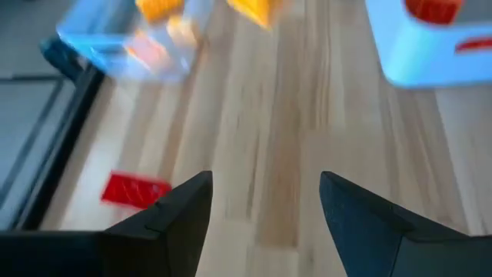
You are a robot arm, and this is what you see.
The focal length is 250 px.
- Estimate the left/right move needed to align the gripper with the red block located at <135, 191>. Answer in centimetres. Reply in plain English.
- The left-right offset of the red block located at <135, 191> with respect to the end effector is 12 cm to the left.
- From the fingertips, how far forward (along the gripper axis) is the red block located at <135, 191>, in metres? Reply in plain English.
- The approach depth from the fingertips to the red block located at <135, 191> is about 0.12 m.
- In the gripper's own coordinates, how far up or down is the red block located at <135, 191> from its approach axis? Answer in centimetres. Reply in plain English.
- The gripper's vertical error to the red block located at <135, 191>, expressed in its own frame, is 8 cm down.
